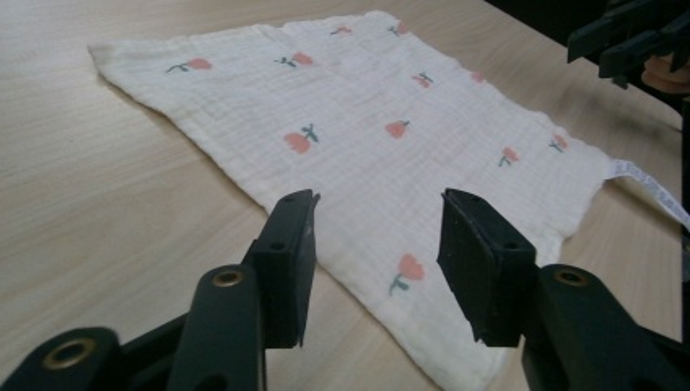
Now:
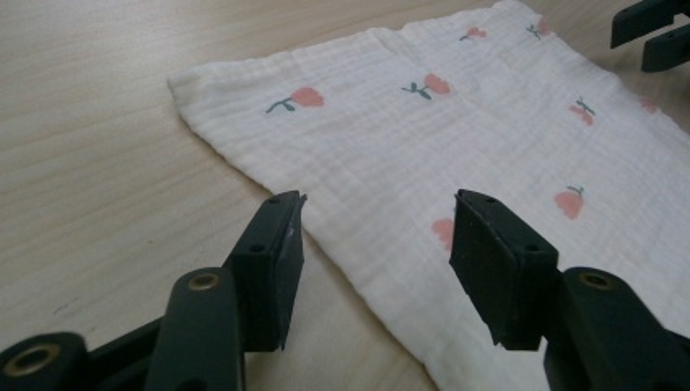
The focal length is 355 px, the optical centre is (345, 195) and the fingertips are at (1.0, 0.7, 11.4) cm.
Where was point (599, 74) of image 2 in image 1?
[443, 58]
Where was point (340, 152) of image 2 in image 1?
[219, 94]
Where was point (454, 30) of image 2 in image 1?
[326, 28]
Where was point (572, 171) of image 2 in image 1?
[403, 112]
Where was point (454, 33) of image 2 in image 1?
[325, 30]
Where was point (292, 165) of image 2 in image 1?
[181, 99]
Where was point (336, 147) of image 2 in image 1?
[216, 91]
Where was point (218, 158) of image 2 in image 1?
[126, 97]
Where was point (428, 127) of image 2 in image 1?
[292, 84]
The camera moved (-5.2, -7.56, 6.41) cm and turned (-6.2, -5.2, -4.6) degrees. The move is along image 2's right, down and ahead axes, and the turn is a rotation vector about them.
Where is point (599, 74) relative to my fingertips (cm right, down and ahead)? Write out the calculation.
Same point in image 1: (443, 58)
Lens distortion: small
With the camera's turn undone = (443, 58) rotated by (6.2, 5.2, 4.6) degrees = (498, 17)
Parallax in x = 498 - 599 = -101 px
Pixels from centre = 498 - 345 = 153 px
Depth = (focal length * move right - pixels from centre * move ahead) / parallax = (355 * (-5.2) - 153 * 6.41) / (-101) = (-1846 - 980.73) / (-101) = -2826.73 / (-101) = 28.0 cm
Right of the camera ≈ 20.3 cm
Down from the camera ≈ -9.7 cm
Offset = (right, down, depth) - fingertips = (20.3, -9.7, 28.0) - (1.0, 0.7, 11.4) = (19.3, -10.4, 16.6) cm
Between the fingers? no
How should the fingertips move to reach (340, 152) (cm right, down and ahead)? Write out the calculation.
Same point in image 1: (219, 94)
Lens distortion: small
With the camera's turn undone = (219, 94) rotated by (6.2, 5.2, 4.6) degrees = (260, 46)
Parallax in y = 46 - 152 = -106 px
Pixels from centre = 46 - 195 = -149 px
Depth = (focal length * move down - pixels from centre * move ahead) / parallax = (355 * (-7.56) - (-149) * 6.41) / (-106) = (-2683.8 - (-955.09)) / (-106) = -1728.71 / (-106) = 16.3 cm
Right of the camera = (x - centre x) * depth / focal length = (340 - 345) * 16.3 / 355 = -0.2 cm
Down from the camera = (y - centre y) * depth / focal length = (152 - 195) * 16.3 / 355 = -2.0 cm
Offset = (right, down, depth) - fingertips = (-0.2, -2.0, 16.3) - (1.0, 0.7, 11.4) = (-1.2, -2.7, 4.9) cm
Between the fingers? no
